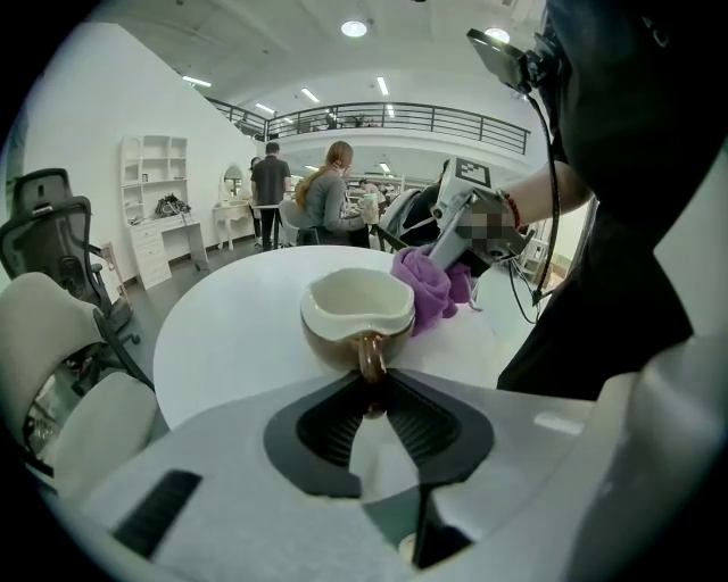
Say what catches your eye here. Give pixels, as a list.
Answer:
- office chair (51, 240)

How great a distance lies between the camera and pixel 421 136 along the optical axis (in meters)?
3.250

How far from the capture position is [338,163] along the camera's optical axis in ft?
3.052

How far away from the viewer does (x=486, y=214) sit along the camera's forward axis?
0.173m

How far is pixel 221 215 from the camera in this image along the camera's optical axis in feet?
7.301

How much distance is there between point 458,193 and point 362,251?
31.3cm

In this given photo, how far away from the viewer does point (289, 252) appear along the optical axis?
388 millimetres

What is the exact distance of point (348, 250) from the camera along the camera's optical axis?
0.451m

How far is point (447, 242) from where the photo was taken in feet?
0.620

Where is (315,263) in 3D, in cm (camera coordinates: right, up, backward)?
(-11.5, 5.4, -35.3)

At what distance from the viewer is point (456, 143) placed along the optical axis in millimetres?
3189

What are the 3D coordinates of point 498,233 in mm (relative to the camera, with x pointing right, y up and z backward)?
(160, 68, -177)
